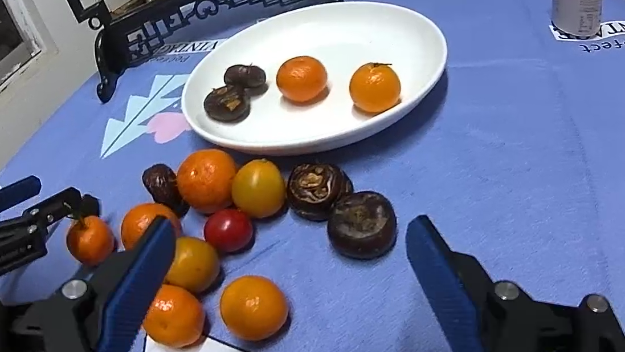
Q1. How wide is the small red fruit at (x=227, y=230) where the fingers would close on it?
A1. 3.2 cm

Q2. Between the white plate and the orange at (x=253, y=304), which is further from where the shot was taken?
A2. The white plate

